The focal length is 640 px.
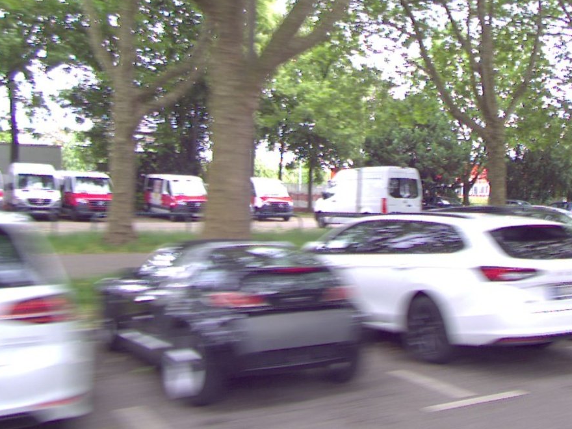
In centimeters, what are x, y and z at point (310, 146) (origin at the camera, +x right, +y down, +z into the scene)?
(160, -420, 4095)

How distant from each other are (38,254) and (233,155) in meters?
6.63

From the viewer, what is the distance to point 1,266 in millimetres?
3591

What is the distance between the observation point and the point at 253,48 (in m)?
10.1

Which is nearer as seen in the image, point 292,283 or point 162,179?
point 292,283

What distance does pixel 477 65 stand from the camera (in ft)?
73.6

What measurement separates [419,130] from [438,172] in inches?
128

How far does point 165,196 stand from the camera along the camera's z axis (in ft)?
109

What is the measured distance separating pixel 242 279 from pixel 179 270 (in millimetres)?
624

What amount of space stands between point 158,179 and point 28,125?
1396cm

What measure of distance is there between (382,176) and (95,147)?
64.6ft

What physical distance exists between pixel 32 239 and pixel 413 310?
3.95 meters

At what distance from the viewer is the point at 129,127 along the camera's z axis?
652 inches

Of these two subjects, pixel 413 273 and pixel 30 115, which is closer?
pixel 413 273

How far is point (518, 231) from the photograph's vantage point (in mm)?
5877

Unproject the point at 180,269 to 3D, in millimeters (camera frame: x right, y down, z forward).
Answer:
(-860, 429, 5265)

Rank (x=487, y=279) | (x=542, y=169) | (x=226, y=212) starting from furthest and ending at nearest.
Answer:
(x=542, y=169) > (x=226, y=212) > (x=487, y=279)

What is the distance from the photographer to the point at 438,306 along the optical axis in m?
6.18

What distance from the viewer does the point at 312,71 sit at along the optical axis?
1636 inches

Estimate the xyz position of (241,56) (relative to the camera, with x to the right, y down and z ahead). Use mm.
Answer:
(-713, -2437, 10235)

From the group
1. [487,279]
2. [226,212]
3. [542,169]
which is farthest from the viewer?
[542,169]

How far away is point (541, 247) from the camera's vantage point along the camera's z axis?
584cm

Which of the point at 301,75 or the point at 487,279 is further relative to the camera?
the point at 301,75
